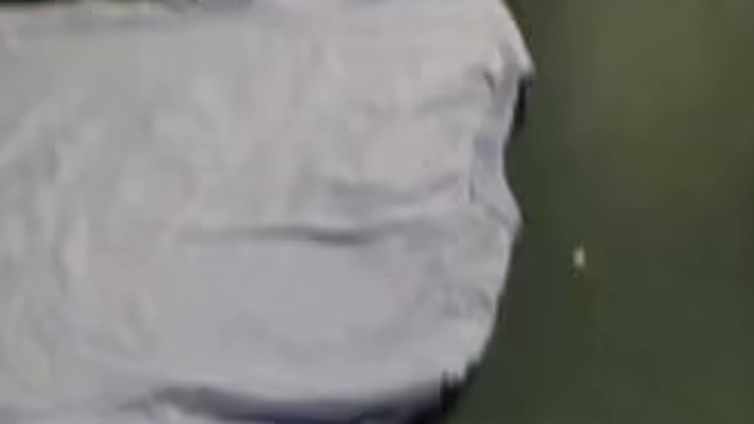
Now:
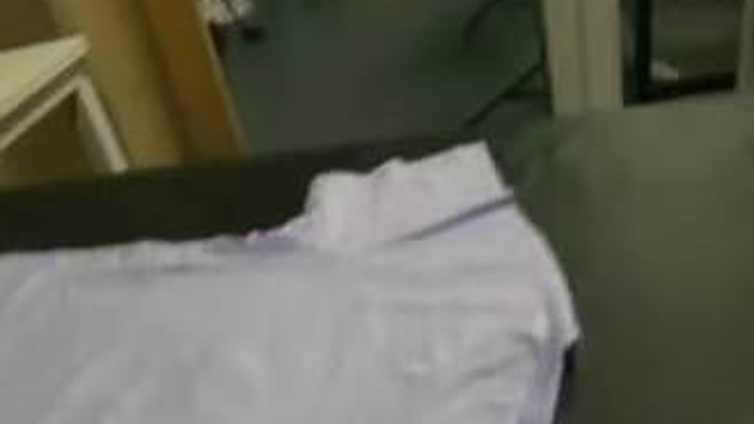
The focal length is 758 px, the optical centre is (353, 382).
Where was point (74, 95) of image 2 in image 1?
out of view
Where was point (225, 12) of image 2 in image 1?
out of view
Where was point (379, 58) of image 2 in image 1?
out of view
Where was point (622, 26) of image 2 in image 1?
out of view
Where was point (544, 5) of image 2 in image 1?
out of view
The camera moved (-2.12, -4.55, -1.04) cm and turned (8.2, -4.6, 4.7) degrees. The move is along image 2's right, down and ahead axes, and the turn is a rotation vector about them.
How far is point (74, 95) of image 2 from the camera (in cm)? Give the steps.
Same point in image 1: out of view, so can't triangulate
Depth by eye ≈ 130.1 cm
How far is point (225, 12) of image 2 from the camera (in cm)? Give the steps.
Same point in image 1: out of view, so can't triangulate
Depth by eye ≈ 408.9 cm
